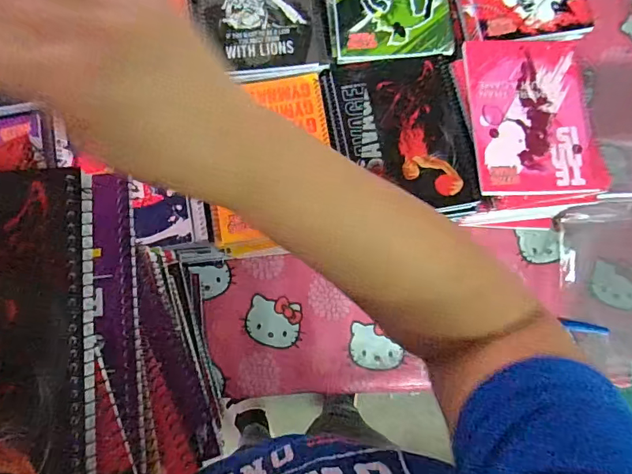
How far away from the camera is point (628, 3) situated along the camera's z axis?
2.459 feet

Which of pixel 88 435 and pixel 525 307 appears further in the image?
pixel 525 307

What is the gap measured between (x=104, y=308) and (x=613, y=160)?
29.66 inches

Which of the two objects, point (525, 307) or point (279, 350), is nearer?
point (525, 307)

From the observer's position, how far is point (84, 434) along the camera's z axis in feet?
0.69

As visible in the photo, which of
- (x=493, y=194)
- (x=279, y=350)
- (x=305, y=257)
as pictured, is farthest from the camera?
(x=279, y=350)

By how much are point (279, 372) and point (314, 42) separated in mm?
453

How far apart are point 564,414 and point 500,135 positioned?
0.41 metres

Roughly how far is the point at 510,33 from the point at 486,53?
0.153ft

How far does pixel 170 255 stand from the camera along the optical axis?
521 millimetres

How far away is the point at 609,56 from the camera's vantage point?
0.75 meters

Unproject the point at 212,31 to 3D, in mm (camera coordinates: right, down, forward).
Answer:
(-133, -262, 564)

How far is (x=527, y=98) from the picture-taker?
579mm

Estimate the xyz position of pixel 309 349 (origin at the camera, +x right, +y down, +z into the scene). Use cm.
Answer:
(-1.0, 16.4, 65.7)

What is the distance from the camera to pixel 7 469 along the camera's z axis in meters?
0.21

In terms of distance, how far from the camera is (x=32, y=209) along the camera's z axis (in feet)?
0.73

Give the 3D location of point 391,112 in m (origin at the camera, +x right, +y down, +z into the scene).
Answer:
(0.093, -0.155, 0.568)

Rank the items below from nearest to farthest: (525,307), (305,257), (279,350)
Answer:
(305,257) → (525,307) → (279,350)

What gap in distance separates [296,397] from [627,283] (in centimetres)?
95.5

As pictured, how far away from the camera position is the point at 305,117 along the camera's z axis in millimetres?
561

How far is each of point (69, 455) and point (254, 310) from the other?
1.477ft

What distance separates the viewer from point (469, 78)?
1.891ft

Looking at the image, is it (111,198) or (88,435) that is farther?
(111,198)
